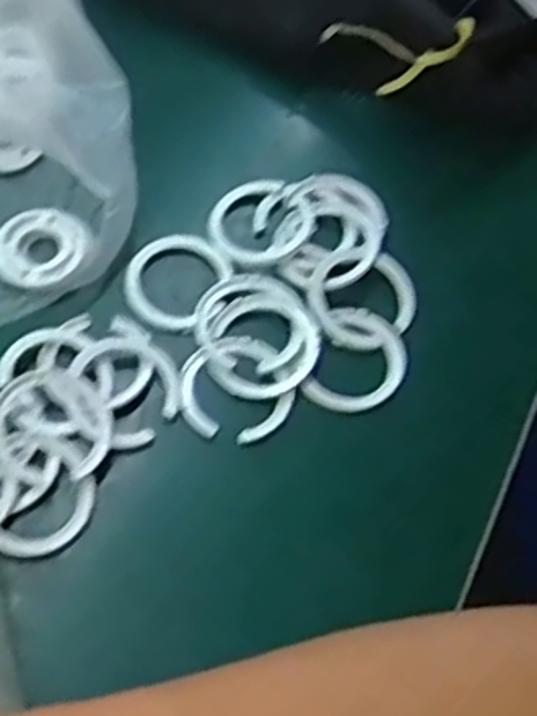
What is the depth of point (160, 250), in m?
0.448
